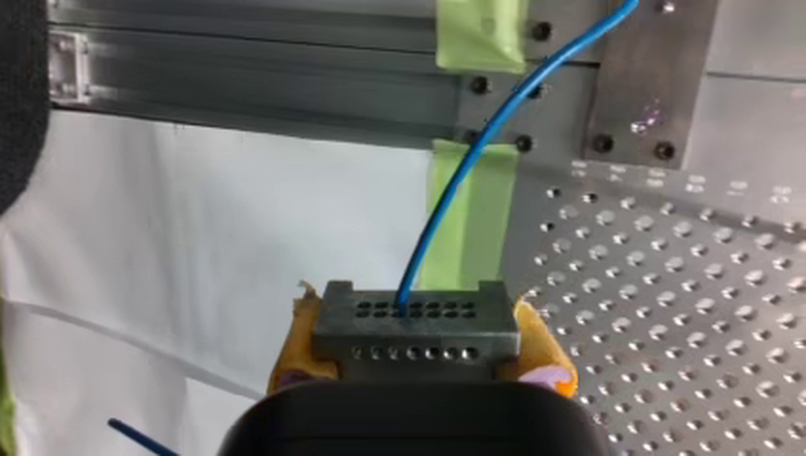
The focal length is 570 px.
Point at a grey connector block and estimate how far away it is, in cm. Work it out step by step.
Position in the image: (415, 322)
Edges: (314, 330), (518, 330)
Apparent span = 518 - 314 = 204 px
Actual span ~ 4.4 cm
Distance from the camera = focal length * actual span / apparent span = 570 * 4.4 / 204 = 12.3 cm
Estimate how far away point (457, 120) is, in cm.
33.9
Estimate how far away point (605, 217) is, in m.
0.32
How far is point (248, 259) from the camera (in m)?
0.41
